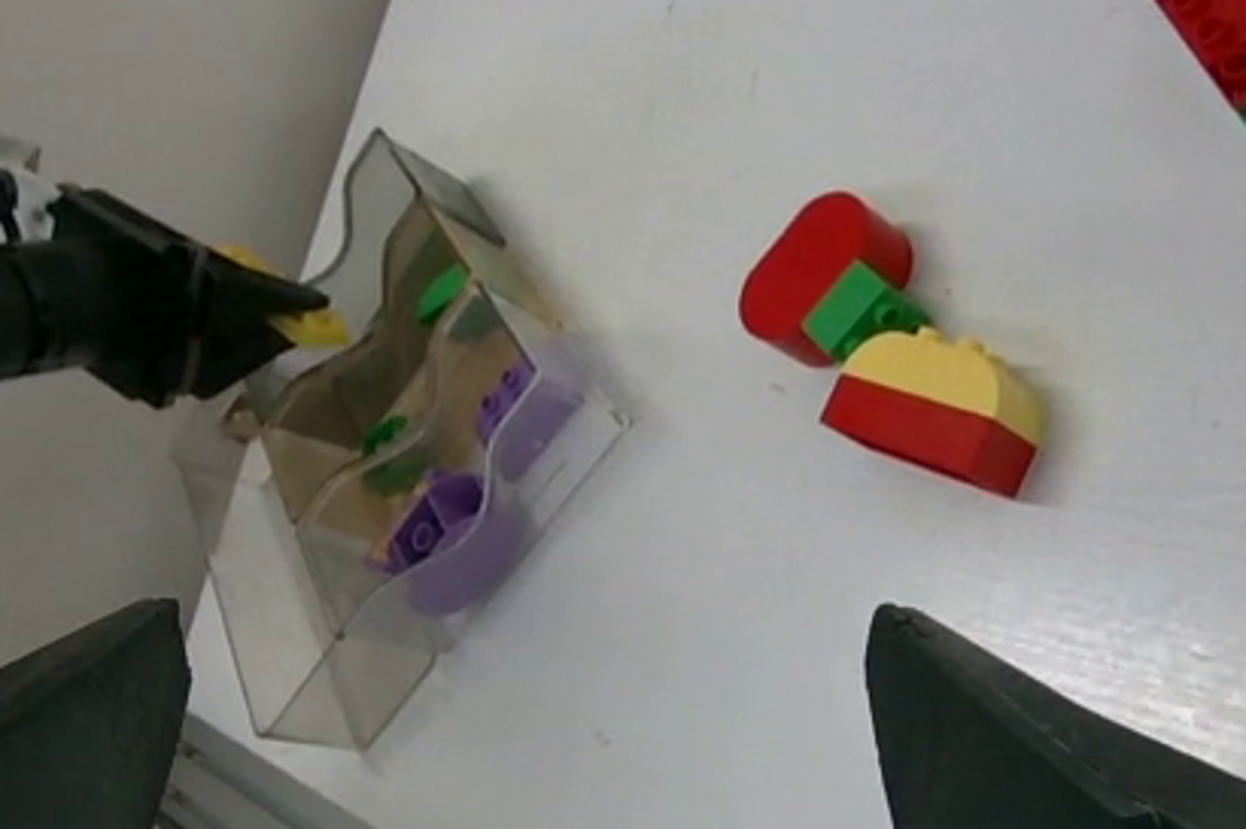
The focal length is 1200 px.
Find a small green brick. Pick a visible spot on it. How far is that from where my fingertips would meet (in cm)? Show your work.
Where the fingertips would meet: at (520, 634), depth ≈ 14.9 cm
Small green brick: at (861, 305), depth ≈ 41.8 cm
Ahead = object depth − fingertip depth = 41.8 − 14.9 = 26.9 cm
Right of the fingertips ≈ 10.9 cm
Down from the fingertips ≈ -8.1 cm
Total distance = √(ahead² + right² + down²) = √(26.9² + 10.9² + (-8.1)²) = 30.1 cm
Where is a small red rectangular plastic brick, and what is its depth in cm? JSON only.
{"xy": [1232, 1], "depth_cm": 35.3}
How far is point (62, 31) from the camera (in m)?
0.750
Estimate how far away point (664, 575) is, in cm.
49.5
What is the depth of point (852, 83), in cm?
49.3
